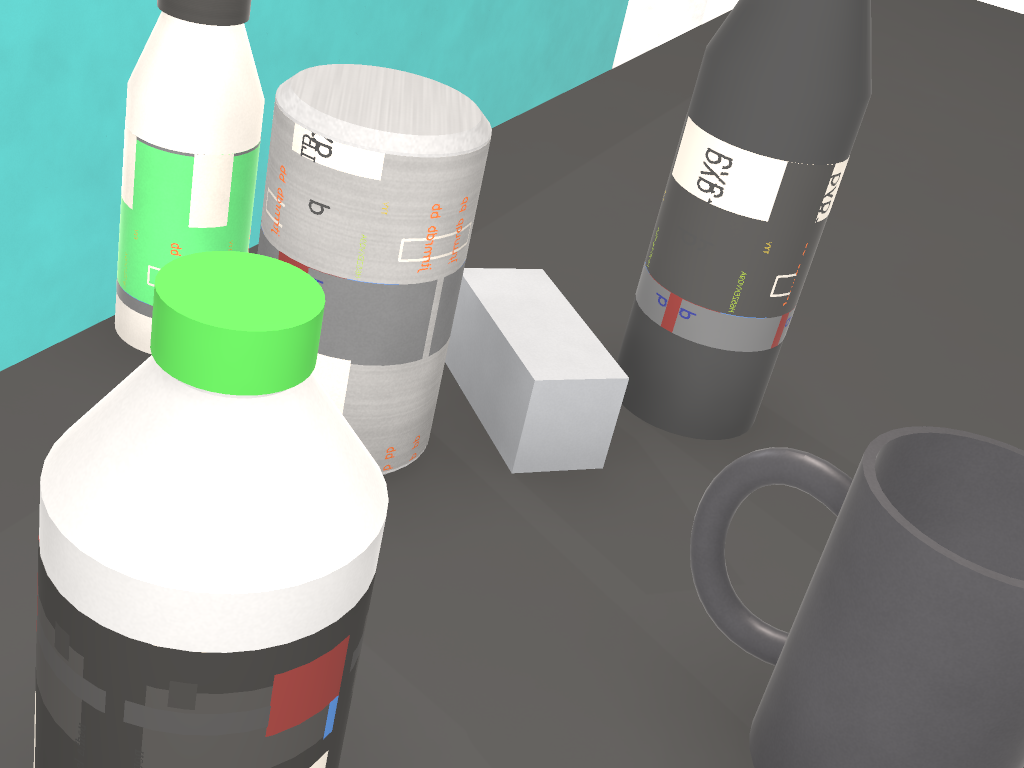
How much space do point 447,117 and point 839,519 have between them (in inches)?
6.47

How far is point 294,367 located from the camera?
0.23 m

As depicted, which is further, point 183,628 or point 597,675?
point 597,675

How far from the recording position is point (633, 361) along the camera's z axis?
49.5 centimetres

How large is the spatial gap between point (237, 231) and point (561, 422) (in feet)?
0.44

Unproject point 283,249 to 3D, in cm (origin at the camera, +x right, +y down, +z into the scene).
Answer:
(-6.9, -4.1, 38.6)

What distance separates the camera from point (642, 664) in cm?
37.6

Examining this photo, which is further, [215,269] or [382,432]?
[382,432]

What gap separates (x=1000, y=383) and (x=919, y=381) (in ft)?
0.15

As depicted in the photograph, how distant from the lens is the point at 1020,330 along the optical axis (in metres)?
0.65

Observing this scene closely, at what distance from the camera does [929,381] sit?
578 mm

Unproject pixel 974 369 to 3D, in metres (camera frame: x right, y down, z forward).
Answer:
(0.217, -0.007, 0.599)

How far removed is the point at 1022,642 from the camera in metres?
0.29

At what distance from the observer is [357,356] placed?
39.4 centimetres

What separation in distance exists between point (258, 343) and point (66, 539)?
5.0 cm

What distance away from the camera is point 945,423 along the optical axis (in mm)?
546

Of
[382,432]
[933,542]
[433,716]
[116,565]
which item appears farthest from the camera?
[382,432]
